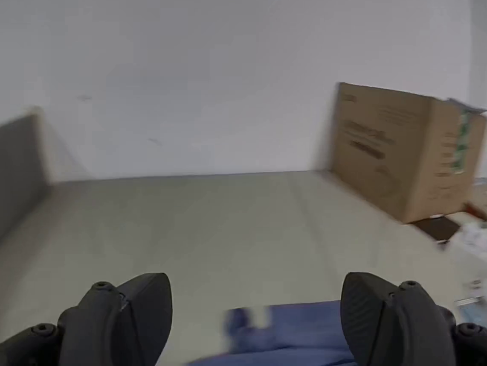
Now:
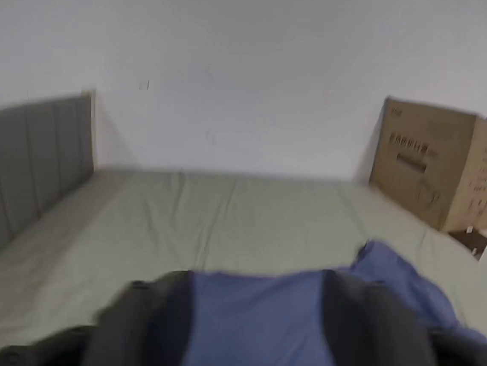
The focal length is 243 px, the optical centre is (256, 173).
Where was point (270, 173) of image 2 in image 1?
[222, 171]
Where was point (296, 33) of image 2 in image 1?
[236, 25]
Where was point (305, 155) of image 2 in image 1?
[257, 149]
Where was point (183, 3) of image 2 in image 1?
[118, 7]
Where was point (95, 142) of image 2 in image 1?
[49, 159]
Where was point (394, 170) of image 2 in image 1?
[352, 157]
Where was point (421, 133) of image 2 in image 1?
[377, 118]
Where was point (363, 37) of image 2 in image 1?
[311, 21]
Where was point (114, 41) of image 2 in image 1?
[55, 55]
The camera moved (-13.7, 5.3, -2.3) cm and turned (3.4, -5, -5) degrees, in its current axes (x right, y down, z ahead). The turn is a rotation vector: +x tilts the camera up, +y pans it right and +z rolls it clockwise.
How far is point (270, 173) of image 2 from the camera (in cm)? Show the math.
In image 1: (222, 171)
Lens distortion: small
Corrected for the turn = (222, 171) rotated by (-3.4, 5, 5) degrees = (243, 183)
Shift in x = 243 - 270 = -27 px
Pixels from centre = 243 - 256 = -13 px
Depth = (focal length * move right - pixels from centre * move ahead) / shift = (243 * (-13.7) - (-13) * (-2.3)) / (-27) = (-3329.1 - 29.9) / (-27) = -3359 / (-27) = 124.4 cm
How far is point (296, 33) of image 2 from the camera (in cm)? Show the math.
In image 1: (236, 25)
Lens distortion: too large to triangulate
Depth by eye ~ 102.6 cm
